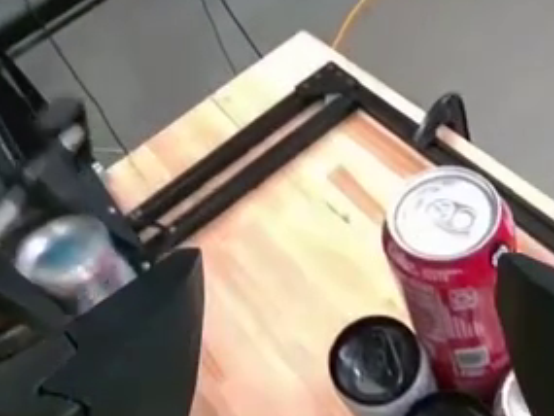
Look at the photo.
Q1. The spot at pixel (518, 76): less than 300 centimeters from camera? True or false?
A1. True.

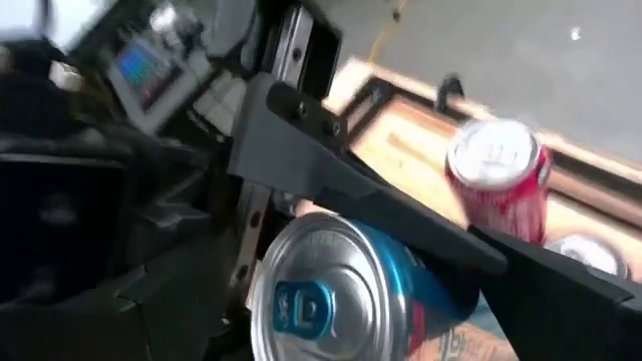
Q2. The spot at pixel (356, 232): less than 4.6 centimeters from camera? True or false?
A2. False.

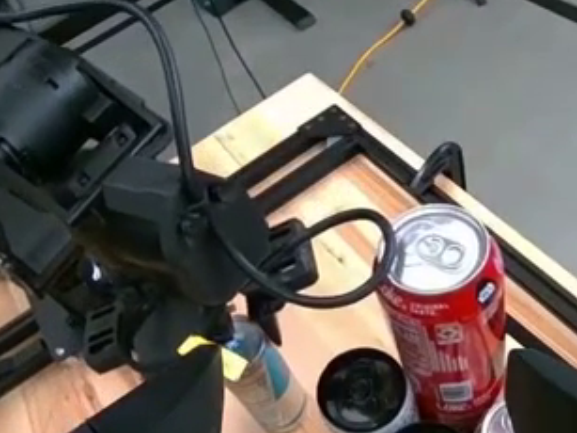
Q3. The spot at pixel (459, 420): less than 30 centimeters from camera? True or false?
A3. False.

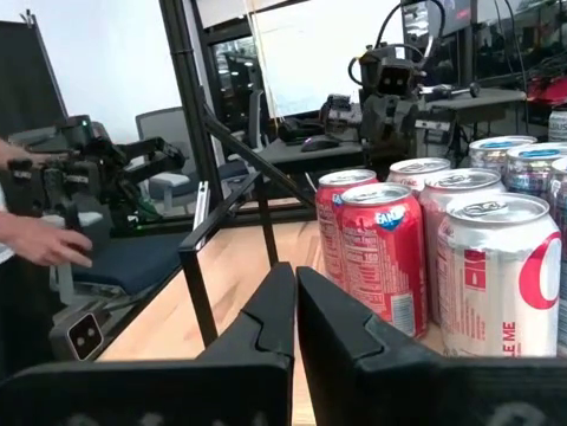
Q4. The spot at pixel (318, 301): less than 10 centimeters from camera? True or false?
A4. True.

